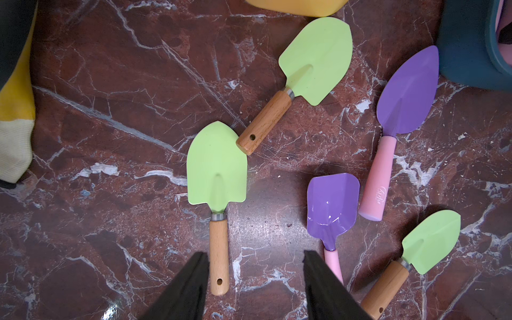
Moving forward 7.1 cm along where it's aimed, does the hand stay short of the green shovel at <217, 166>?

yes

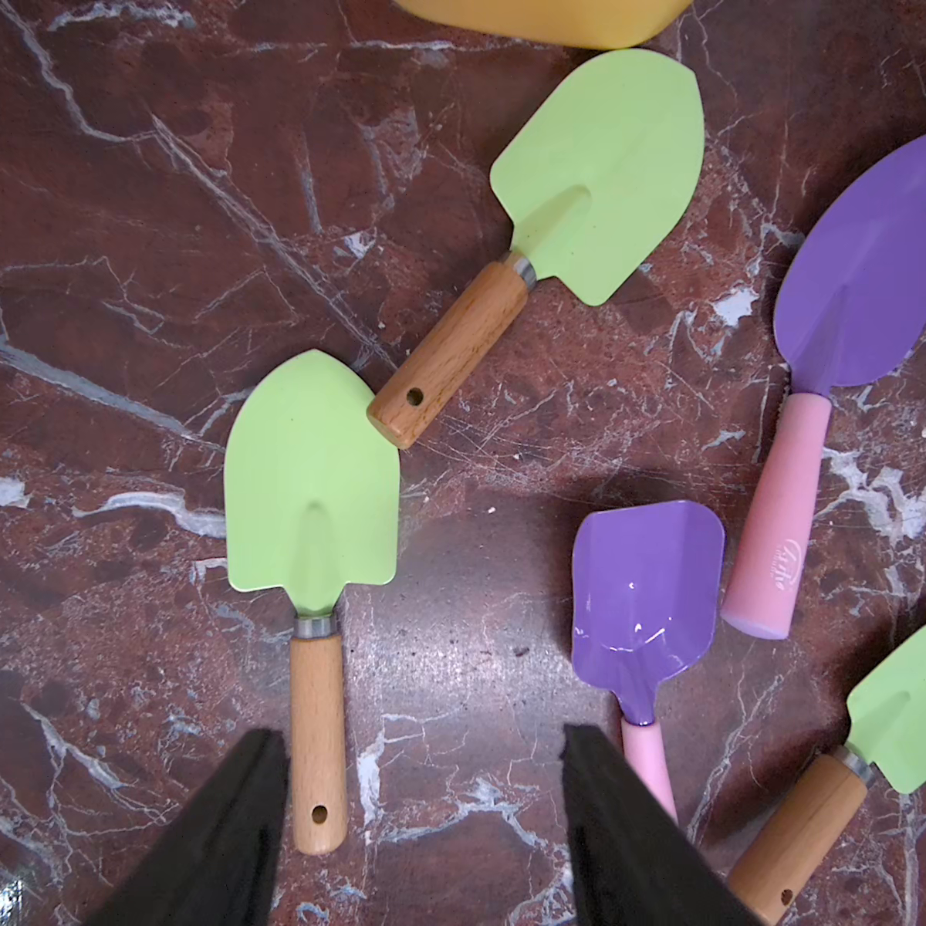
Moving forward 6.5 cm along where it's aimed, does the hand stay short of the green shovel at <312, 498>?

yes

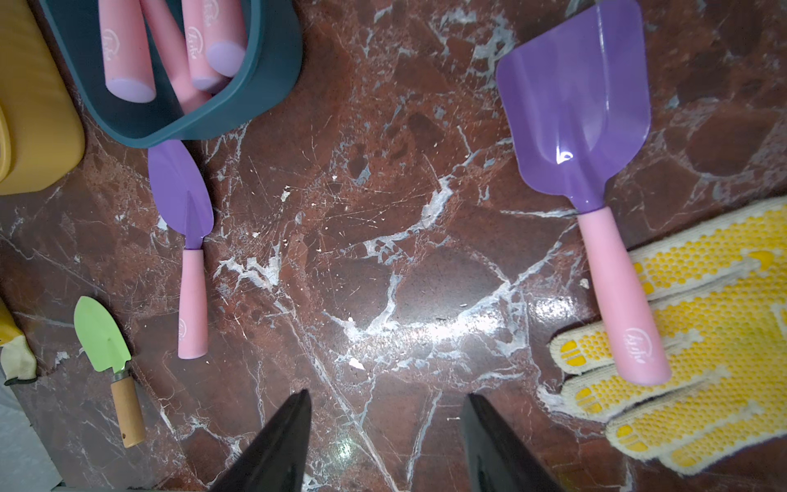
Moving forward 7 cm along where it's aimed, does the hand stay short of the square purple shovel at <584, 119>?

yes

